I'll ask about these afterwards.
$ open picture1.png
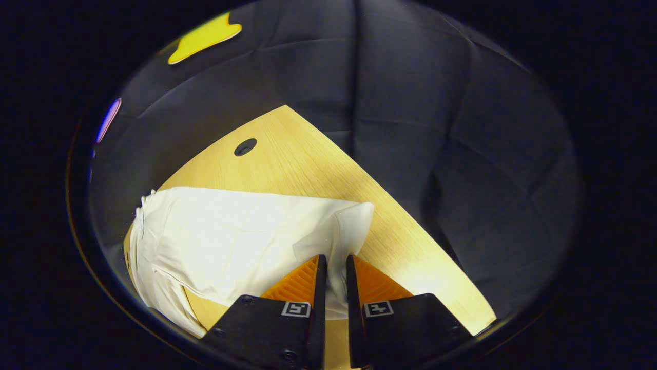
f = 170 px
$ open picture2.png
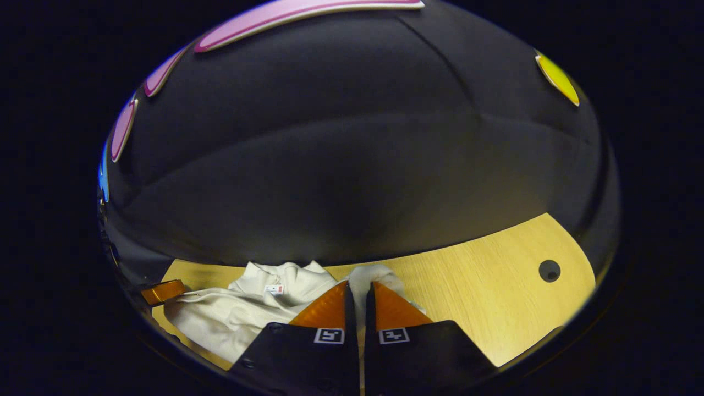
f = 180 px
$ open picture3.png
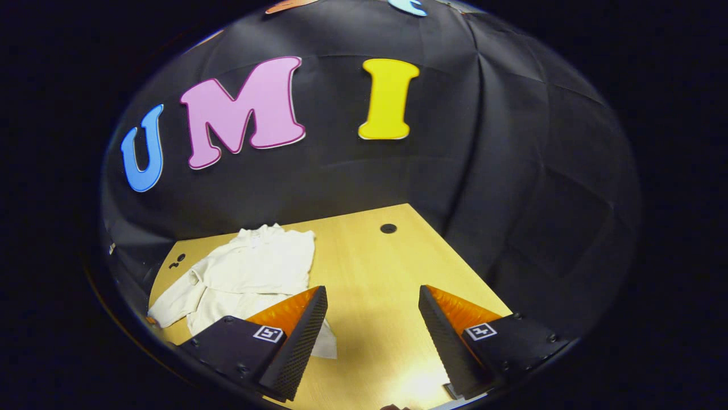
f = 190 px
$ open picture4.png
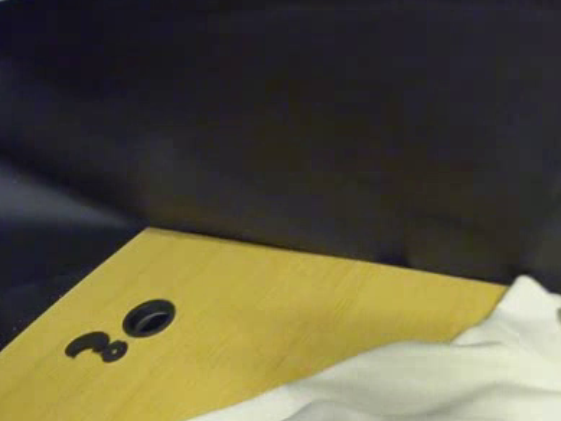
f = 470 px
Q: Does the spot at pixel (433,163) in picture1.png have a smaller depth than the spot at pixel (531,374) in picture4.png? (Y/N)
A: N
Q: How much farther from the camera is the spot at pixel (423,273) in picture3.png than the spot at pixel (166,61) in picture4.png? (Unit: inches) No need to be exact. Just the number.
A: 4
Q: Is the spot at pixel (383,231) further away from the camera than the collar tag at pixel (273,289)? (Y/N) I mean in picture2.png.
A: N
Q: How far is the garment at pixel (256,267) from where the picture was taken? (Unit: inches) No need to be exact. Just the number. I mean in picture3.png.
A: 17
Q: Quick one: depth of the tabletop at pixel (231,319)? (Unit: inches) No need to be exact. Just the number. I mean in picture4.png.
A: 16
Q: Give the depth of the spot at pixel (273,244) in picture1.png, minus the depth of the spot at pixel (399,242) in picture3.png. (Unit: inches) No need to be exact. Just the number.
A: -14
